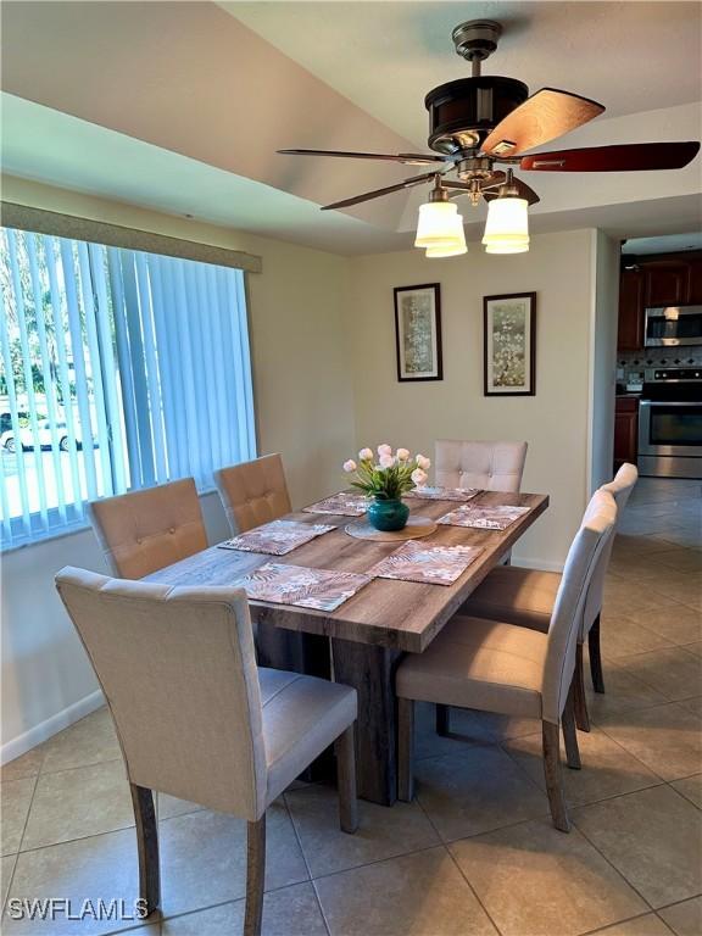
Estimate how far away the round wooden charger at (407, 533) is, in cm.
244.9
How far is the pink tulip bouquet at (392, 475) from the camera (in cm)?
240.2
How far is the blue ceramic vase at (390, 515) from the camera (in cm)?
243.4
